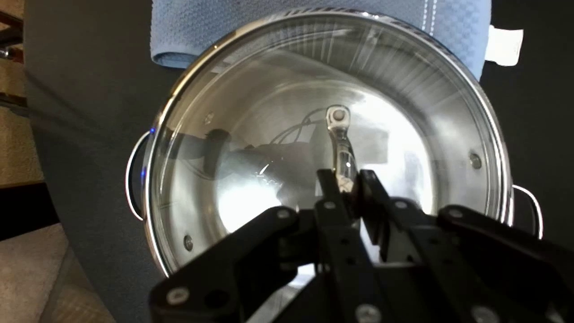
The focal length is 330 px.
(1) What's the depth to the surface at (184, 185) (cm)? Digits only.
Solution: 21.0
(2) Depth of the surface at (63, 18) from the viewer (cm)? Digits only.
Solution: 33.8
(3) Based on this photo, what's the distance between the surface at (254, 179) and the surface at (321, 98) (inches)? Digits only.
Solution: 2.8
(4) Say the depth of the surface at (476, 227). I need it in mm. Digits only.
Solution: 111
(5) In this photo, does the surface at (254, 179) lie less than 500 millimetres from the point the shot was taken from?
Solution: Yes.
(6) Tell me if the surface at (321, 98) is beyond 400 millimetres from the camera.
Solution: No.
